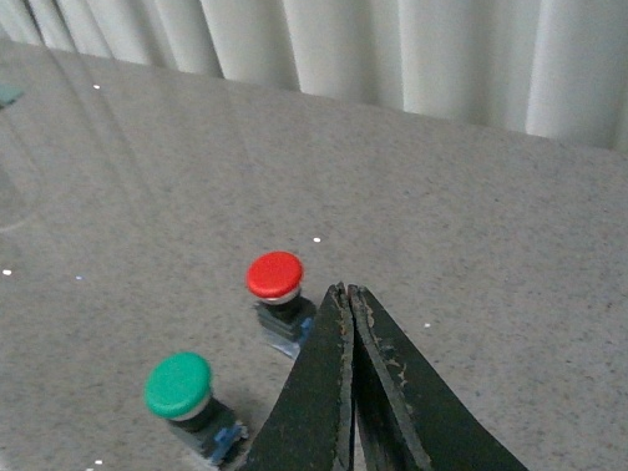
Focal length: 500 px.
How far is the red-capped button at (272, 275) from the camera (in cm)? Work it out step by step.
True size ≈ 3.5 cm
Edge pixels: (247, 275), (302, 275)
Size in pixels = 302 − 247 = 55 px
Distance = focal length × true size / size in pixels = 500 × 3.5 / 55 = 31.8 cm
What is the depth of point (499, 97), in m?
0.561
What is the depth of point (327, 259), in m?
0.427
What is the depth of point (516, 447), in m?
0.282
